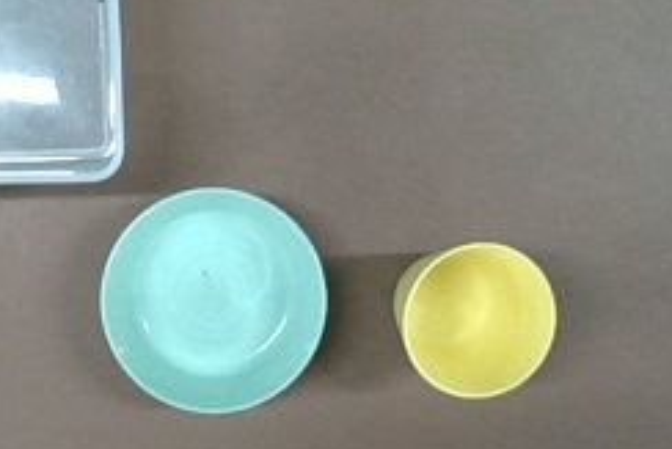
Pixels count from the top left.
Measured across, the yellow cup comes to 3.2 inches.
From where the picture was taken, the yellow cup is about 22.5 inches away.
